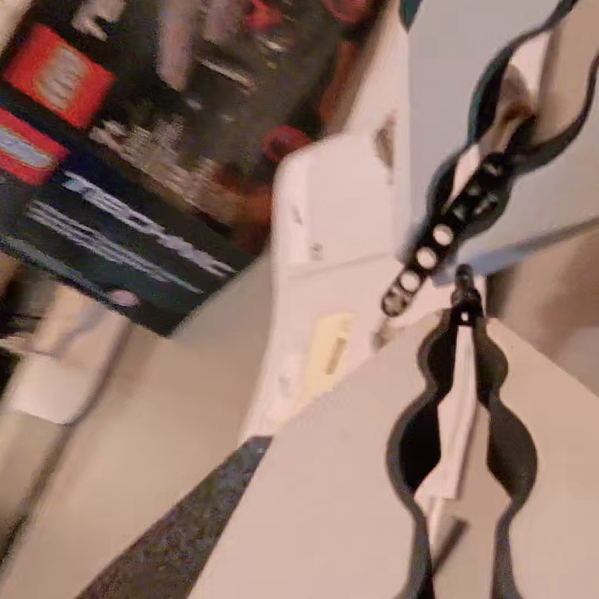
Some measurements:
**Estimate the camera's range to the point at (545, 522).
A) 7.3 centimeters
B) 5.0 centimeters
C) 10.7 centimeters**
A) 7.3 centimeters

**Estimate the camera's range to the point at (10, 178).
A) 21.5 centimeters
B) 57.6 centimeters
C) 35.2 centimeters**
C) 35.2 centimeters

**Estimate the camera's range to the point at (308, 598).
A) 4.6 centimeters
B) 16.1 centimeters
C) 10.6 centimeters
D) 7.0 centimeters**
D) 7.0 centimeters

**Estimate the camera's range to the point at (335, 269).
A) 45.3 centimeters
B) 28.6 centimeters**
B) 28.6 centimeters

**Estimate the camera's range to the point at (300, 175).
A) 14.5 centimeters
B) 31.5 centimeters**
B) 31.5 centimeters

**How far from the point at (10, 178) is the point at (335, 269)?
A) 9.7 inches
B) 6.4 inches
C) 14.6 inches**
B) 6.4 inches

